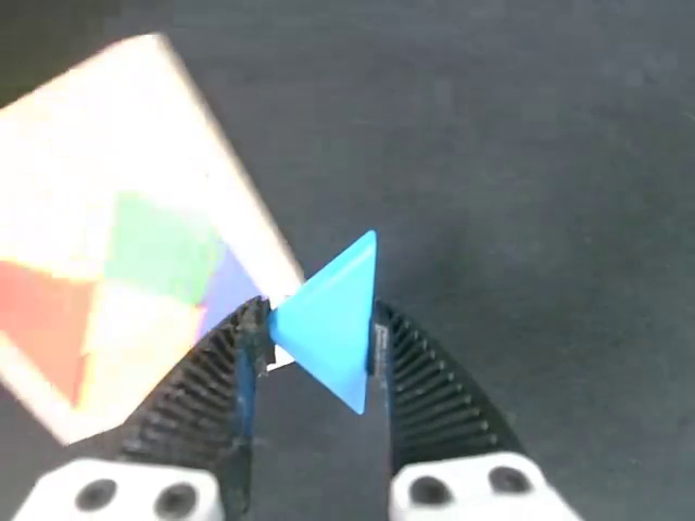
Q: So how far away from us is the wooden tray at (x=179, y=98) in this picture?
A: 15.7 centimetres
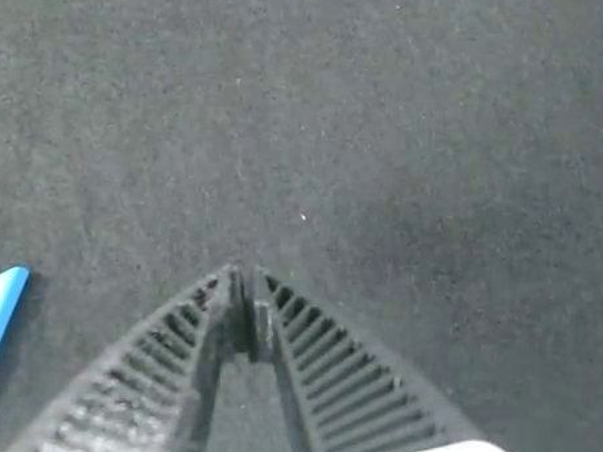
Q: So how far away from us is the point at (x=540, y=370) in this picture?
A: 17.2 centimetres
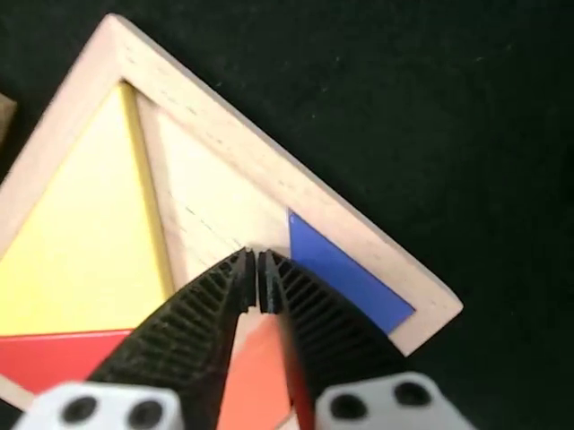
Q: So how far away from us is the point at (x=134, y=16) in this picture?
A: 10.2 centimetres
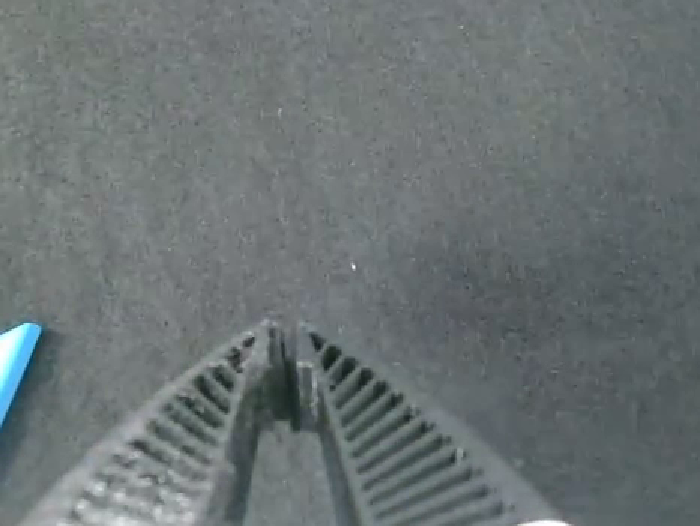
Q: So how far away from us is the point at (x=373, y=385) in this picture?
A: 10.9 centimetres
